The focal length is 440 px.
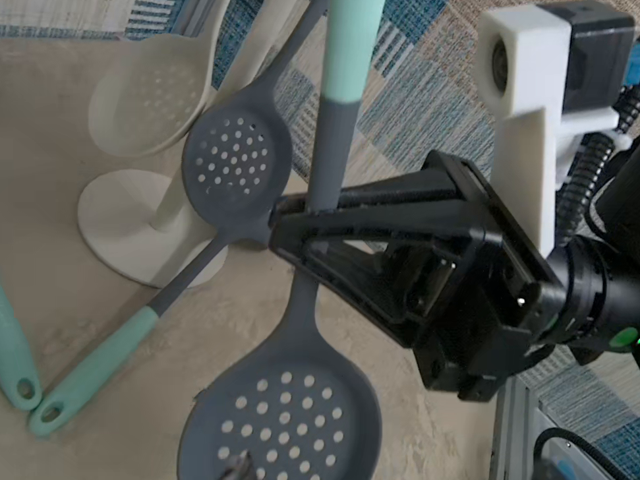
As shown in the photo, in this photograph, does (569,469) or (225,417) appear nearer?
(225,417)

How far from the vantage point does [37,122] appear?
47.4cm

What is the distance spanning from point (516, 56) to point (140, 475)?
33.7cm

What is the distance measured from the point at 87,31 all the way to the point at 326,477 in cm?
59.2

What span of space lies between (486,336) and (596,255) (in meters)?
0.084

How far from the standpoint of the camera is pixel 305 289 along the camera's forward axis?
0.204 metres

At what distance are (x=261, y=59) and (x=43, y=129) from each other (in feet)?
0.834

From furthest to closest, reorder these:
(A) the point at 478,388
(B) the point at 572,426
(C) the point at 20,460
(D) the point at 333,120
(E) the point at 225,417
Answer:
(B) the point at 572,426 > (C) the point at 20,460 > (E) the point at 225,417 > (A) the point at 478,388 > (D) the point at 333,120

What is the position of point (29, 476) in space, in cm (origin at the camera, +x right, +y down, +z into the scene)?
(-16.8, 13.1, 30.0)

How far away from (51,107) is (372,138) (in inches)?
15.15

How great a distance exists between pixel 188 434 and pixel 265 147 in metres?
0.196

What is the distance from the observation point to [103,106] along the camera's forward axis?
0.368 meters

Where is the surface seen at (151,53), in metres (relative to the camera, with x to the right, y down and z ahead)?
(-0.124, -0.133, 0.360)

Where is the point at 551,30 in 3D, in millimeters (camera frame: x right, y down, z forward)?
(77, -65, 135)

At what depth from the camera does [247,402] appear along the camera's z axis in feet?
0.765

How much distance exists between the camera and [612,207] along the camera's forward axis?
0.207 meters

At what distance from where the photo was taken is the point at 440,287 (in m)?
0.186

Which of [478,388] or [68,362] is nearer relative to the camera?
[478,388]

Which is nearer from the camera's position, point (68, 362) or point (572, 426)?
point (68, 362)

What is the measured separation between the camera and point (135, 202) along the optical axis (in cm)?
47.4

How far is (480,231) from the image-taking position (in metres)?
0.171

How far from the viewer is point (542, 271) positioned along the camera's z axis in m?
0.163

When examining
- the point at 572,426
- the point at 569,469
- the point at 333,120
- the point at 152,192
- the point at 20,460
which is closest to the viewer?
the point at 333,120
